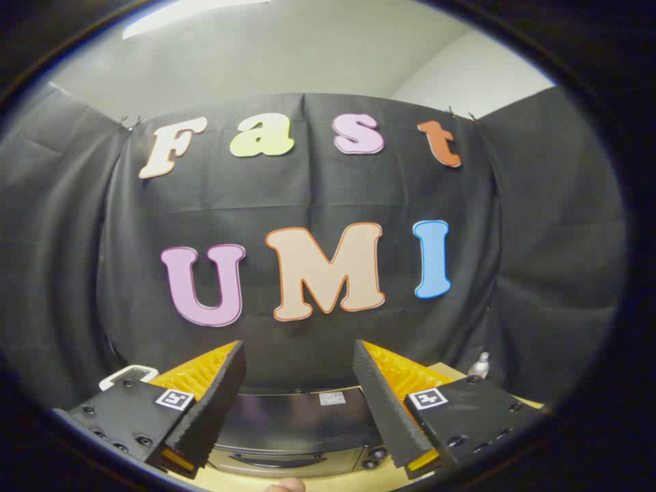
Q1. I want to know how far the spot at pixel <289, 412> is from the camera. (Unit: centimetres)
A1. 41.5

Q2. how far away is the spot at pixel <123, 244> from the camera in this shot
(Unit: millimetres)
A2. 536

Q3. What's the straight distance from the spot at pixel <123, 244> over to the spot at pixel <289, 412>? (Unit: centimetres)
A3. 80.9

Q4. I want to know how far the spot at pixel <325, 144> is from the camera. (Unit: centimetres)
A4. 68.8

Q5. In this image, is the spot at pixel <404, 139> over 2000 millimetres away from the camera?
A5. nope

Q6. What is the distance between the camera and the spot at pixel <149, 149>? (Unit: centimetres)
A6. 58.2

